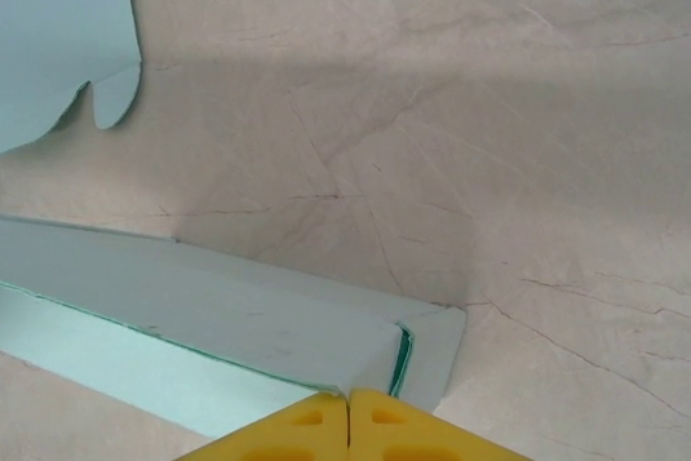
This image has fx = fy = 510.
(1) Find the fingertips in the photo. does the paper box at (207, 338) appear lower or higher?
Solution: The paper box at (207, 338) is higher in the photo.
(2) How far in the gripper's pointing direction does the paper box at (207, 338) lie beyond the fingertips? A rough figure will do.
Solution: It's 2 centimetres.
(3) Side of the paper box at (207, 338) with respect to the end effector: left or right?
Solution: The answer is left.
